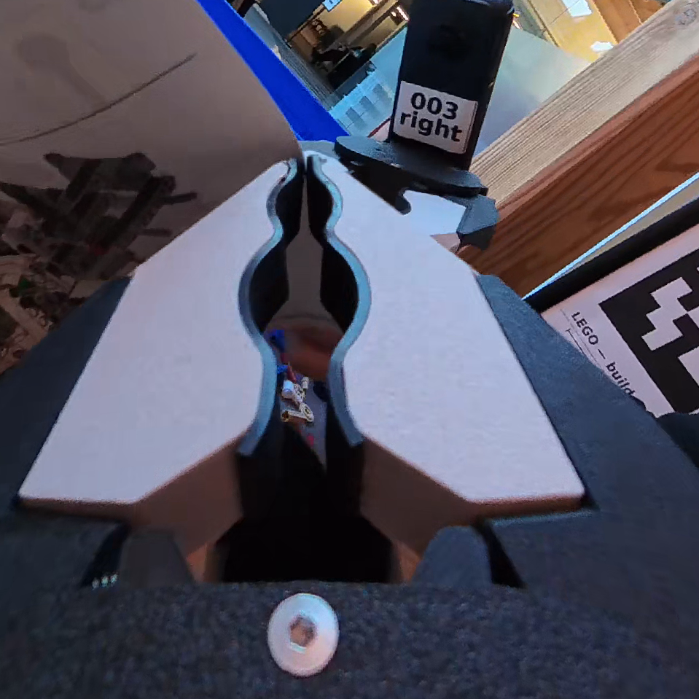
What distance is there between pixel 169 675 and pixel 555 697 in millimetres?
31

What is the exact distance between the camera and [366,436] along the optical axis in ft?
0.245

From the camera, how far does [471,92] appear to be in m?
0.257

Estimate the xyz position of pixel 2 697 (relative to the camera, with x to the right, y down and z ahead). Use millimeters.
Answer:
(-27, 26, 51)

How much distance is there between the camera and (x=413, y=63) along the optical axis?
258 millimetres

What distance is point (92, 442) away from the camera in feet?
0.236

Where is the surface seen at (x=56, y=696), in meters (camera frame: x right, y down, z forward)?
(-0.023, 0.026, 0.052)

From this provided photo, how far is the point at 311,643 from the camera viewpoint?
0.194ft

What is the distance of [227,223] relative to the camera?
0.105m

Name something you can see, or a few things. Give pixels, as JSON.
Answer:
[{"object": "blue bin", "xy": [256, 57]}]

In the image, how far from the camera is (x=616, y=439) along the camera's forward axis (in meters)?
0.077

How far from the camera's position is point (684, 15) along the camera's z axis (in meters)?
0.808
